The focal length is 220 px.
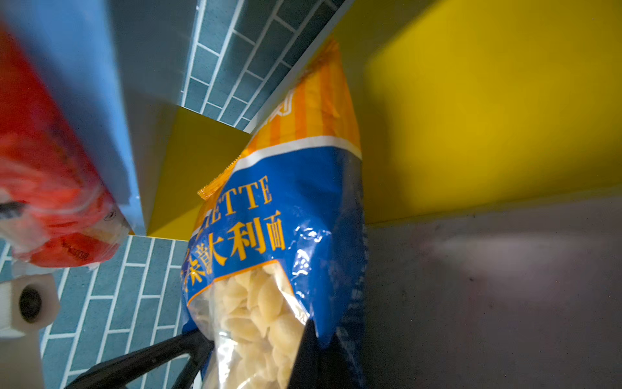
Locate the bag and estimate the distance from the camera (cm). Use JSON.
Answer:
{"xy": [286, 202], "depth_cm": 9.8}

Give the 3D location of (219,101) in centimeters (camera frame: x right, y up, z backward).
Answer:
(-22.2, 21.7, -50.7)

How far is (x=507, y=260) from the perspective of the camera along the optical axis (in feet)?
0.305

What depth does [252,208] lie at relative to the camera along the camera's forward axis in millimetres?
109

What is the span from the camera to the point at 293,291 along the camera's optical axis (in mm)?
90

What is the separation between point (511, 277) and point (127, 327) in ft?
2.139

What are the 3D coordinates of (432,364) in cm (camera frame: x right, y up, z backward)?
(5.8, -7.5, -10.9)

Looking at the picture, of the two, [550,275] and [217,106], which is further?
[217,106]

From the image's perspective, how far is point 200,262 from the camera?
12.5 centimetres

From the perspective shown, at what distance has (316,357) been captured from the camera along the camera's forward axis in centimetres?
7.1

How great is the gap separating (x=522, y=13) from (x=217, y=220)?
0.168 meters

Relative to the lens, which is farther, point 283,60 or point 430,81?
point 283,60

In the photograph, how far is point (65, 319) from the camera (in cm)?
41.7

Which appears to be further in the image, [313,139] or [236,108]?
[236,108]

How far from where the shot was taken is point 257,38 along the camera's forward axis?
0.351 meters

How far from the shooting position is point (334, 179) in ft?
0.318

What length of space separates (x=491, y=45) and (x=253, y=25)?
343 millimetres

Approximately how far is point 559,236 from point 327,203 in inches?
3.45
